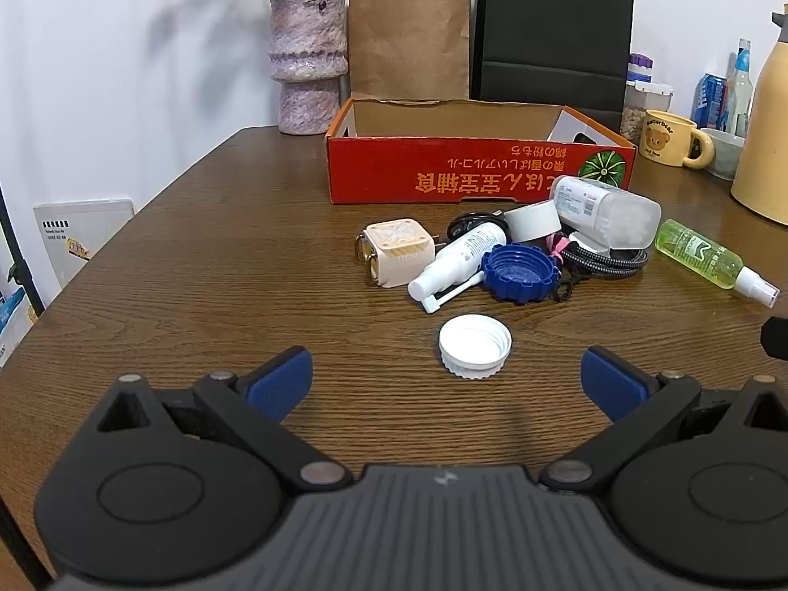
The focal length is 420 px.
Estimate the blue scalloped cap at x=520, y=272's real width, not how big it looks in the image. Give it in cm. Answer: Roughly 5.3 centimetres
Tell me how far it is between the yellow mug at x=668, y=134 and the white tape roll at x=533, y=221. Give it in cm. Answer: Roughly 43.4 centimetres
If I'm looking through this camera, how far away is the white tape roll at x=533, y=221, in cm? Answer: Roughly 33.7 centimetres
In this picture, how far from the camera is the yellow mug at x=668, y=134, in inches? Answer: Roughly 24.0 inches
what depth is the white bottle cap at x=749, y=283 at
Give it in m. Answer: Roughly 0.286 metres
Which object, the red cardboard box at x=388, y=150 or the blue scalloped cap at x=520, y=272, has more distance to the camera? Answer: The red cardboard box
